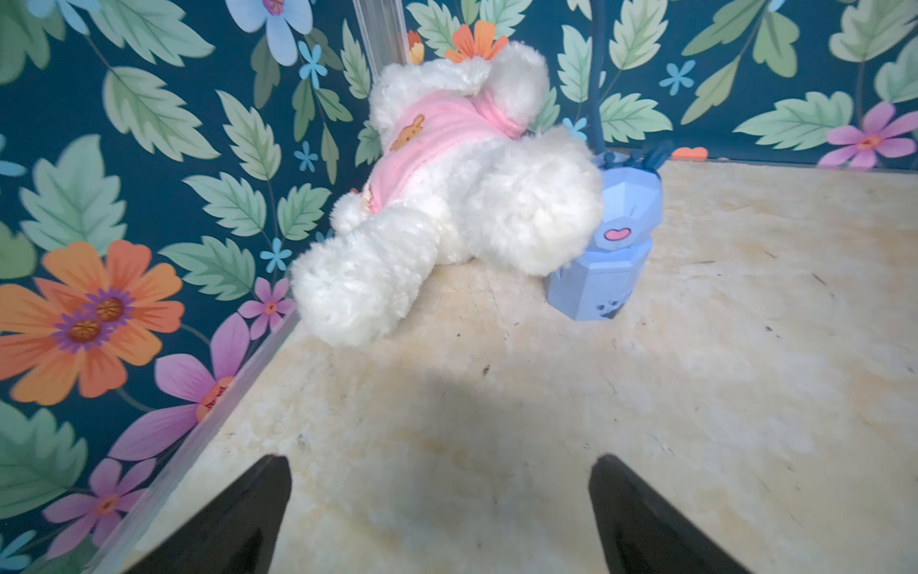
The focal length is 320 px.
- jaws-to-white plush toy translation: 1 centimeter right, 5 centimeters up, 11 centimeters forward
